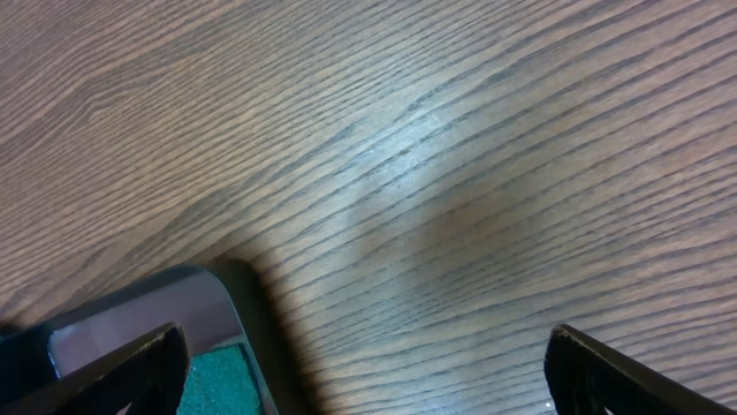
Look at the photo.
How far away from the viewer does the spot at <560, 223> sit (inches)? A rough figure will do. about 8 in
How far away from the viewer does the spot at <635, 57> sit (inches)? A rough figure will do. about 7 in
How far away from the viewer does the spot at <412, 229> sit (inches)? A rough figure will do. about 8 in
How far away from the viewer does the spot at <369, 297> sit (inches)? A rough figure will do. about 9 in
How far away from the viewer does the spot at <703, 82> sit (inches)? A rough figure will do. about 7 in
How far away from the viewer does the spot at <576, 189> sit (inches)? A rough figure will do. about 7 in
